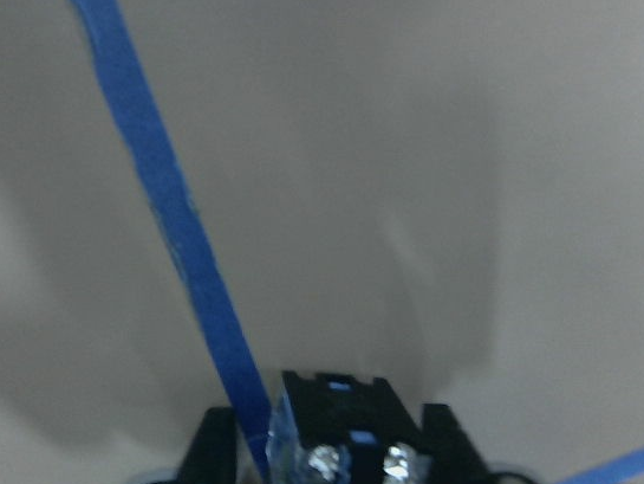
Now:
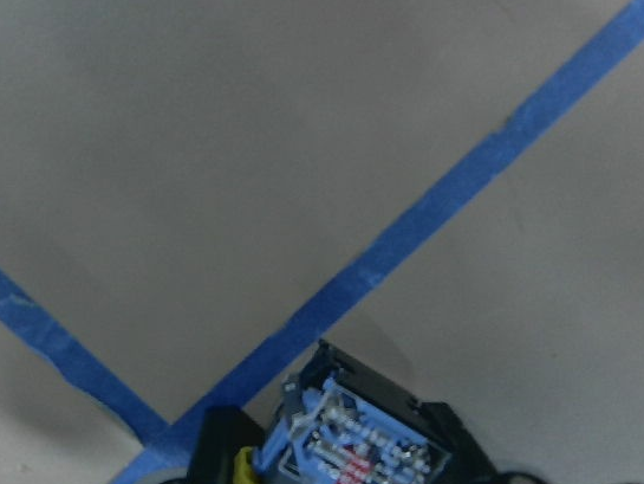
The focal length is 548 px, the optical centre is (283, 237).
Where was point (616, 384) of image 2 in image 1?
out of view
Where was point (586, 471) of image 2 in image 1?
out of view
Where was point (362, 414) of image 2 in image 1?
moved
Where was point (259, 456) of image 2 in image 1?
moved
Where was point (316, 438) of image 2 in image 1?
moved
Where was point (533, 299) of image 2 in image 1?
out of view
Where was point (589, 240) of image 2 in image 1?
out of view
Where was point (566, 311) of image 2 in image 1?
out of view
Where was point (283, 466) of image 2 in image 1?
on the gripper
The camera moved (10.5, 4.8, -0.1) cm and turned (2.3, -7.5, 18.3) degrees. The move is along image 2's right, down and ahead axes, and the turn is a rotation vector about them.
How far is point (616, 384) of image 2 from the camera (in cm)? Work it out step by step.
Match in image 1: out of view, so can't triangulate
Estimated depth ≈ 17.2 cm
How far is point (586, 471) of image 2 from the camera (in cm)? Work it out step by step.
Match in image 1: out of view, so can't triangulate
Estimated depth ≈ 17.8 cm
